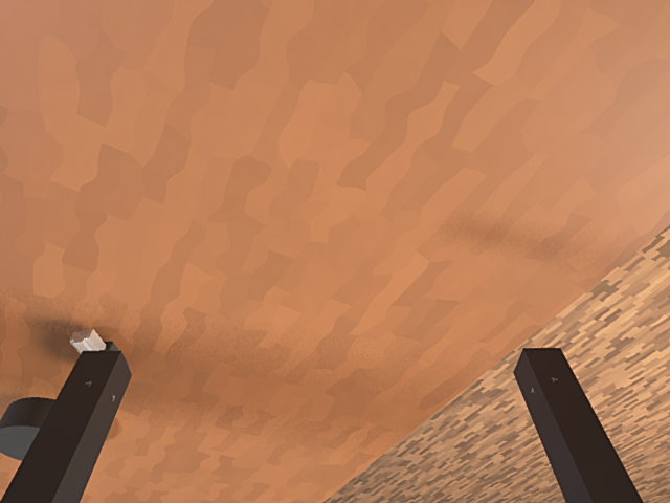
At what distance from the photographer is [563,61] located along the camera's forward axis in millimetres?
172

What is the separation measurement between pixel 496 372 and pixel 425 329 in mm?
1411

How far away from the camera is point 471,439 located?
1.825 metres

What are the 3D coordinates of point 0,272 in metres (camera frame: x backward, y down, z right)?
(-0.225, 0.011, -0.170)

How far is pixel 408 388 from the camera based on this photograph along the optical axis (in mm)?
308

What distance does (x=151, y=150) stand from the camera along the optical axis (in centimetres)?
18.7

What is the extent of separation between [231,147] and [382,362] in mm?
170

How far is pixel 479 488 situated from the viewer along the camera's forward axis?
2.135 m

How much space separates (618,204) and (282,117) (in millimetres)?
167

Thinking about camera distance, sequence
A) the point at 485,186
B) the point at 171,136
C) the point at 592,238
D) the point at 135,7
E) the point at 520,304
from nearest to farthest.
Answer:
1. the point at 135,7
2. the point at 171,136
3. the point at 485,186
4. the point at 592,238
5. the point at 520,304

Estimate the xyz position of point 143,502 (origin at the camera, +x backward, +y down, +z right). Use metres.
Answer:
(-0.402, 0.227, -0.173)

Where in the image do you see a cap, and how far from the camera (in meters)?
[22, 424], 0.278 meters

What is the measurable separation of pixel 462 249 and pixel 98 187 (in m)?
0.176

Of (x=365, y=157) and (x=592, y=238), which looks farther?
(x=592, y=238)

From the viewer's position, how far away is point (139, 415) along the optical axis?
313 mm

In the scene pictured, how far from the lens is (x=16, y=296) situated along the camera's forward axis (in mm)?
236

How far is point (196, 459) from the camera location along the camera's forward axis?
35.7 cm

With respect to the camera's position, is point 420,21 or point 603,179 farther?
point 603,179
